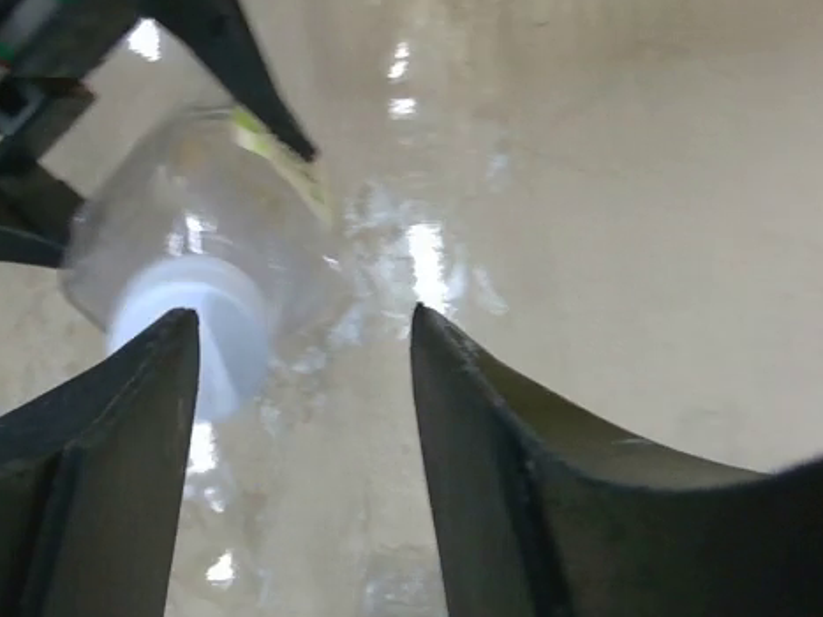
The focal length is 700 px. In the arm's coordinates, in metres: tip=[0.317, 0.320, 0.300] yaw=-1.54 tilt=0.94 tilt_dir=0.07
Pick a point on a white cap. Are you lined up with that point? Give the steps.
White cap: pixel (200, 282)
Going straight down, the gripper lands at: (333, 295)
Offset right in the image ≈ -0.026 m
Offset up in the image ≈ 0.008 m
Image right, in the arm's axes = (cos(yaw), sin(yaw)) = (cos(-1.54), sin(-1.54)) = (0.031, -1.000)
Image up, in the arm's axes = (-sin(yaw), cos(yaw)) = (1.000, 0.031)
Move = offset right × image right + offset up × image up = -0.026 × (0.031, -1.000) + 0.008 × (1.000, 0.031) = (0.007, 0.026) m
New position = tip + move = (0.317, 0.320) + (0.007, 0.026) = (0.324, 0.346) m
Distance to move = √(0.007² + 0.026²) = 0.027 m
Lined up (within 0.02 m)? 0.027 ≥ 0.02, so no
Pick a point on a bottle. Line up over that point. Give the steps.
Bottle: pixel (212, 217)
Going straight down, the gripper lands at: (333, 295)
Offset right in the image ≈ -0.028 m
Offset up in the image ≈ 0.026 m
Image right, in the arm's axes = (cos(yaw), sin(yaw)) = (cos(-1.54), sin(-1.54)) = (0.031, -1.000)
Image up, in the arm's axes = (-sin(yaw), cos(yaw)) = (1.000, 0.031)
Move = offset right × image right + offset up × image up = -0.028 × (0.031, -1.000) + 0.026 × (1.000, 0.031) = (0.025, 0.029) m
New position = tip + move = (0.317, 0.320) + (0.025, 0.029) = (0.342, 0.349) m
Distance to move = √(0.025² + 0.029²) = 0.038 m
Lined up already (within 0.02 m)? 0.038 ≥ 0.02, so no
